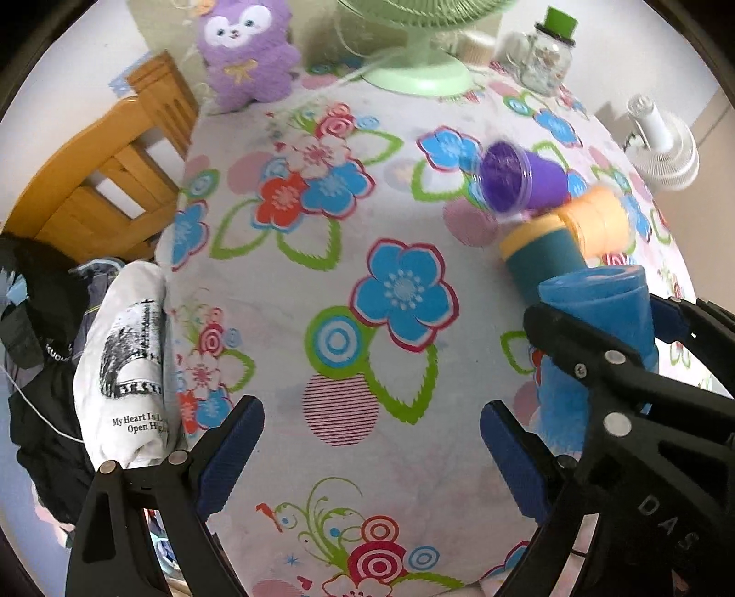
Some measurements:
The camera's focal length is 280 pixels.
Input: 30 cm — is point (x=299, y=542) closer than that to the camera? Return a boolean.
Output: True
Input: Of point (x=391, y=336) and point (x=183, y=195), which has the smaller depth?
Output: Point (x=391, y=336)
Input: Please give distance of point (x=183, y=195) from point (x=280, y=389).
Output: Approx. 26.3 cm
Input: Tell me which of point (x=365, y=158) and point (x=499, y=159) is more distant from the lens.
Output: Point (x=365, y=158)
